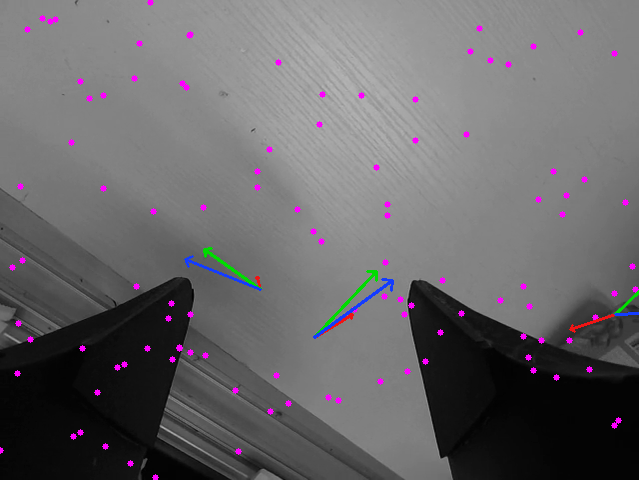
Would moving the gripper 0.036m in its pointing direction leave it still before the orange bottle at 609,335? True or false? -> true
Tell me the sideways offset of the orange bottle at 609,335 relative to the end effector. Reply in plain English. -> 0.237m right, more or less.
